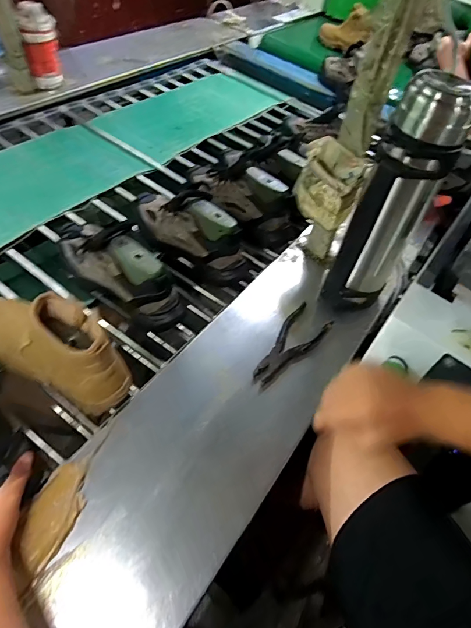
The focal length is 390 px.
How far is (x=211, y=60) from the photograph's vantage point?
5.348 ft

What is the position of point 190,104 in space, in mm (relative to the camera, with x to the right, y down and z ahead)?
(-151, -715, 1336)

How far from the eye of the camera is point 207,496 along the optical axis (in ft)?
1.81

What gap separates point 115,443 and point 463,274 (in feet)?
1.85

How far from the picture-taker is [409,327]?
1.867ft

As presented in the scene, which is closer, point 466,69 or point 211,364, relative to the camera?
point 211,364

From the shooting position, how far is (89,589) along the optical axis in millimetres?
475

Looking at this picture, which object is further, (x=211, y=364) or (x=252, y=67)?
(x=252, y=67)

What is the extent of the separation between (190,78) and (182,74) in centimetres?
3.8

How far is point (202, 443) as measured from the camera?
589 mm

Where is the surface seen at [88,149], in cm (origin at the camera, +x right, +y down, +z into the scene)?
(-38.9, -44.1, 107.3)

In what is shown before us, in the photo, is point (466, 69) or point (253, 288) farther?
point (466, 69)

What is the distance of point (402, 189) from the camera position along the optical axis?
582 mm

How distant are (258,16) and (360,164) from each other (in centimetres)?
234.3

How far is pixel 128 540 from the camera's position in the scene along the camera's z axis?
1.661ft

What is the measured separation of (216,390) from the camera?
2.098 feet

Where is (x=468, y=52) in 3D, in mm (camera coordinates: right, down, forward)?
(761, -854, 1202)

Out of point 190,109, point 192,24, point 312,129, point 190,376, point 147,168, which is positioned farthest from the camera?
point 192,24

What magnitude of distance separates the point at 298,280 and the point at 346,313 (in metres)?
0.12

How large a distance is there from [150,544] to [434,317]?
495 mm

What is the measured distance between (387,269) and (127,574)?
0.64 m

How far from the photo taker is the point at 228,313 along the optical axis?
2.376ft

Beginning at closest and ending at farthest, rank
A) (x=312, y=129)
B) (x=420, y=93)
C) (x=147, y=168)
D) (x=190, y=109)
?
(x=420, y=93) → (x=147, y=168) → (x=312, y=129) → (x=190, y=109)
